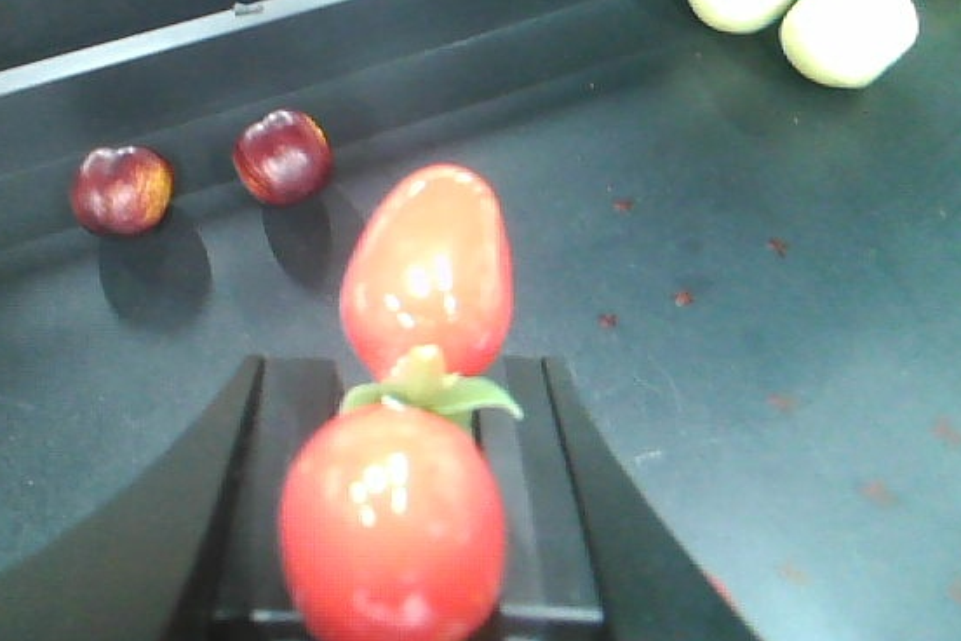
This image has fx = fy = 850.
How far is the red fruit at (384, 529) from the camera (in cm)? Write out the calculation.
Real size ≈ 2.2 cm
Opposite edges: (279, 529), (504, 529)
Size in pixels = 504 − 279 = 225 px
Depth = focal length × real size / size in pixels = 850 × 2.2 / 225 = 8.3 cm
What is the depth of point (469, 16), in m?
0.68
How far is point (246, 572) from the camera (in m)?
0.09
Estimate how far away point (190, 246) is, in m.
0.57
